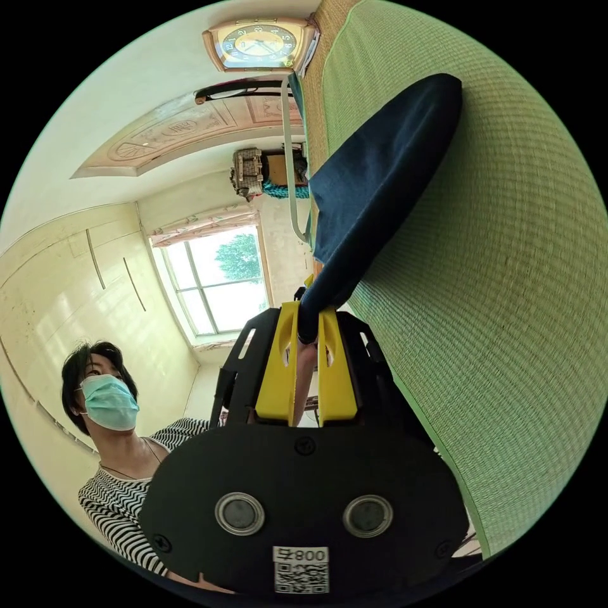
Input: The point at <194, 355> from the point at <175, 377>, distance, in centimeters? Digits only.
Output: 88.6
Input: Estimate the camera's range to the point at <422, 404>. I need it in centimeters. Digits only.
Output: 16.8
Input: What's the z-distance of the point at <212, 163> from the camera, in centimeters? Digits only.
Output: 165.5
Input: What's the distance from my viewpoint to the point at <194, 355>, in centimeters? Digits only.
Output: 372.3
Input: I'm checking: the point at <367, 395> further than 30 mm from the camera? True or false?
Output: true
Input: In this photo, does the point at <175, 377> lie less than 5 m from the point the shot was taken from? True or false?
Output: true
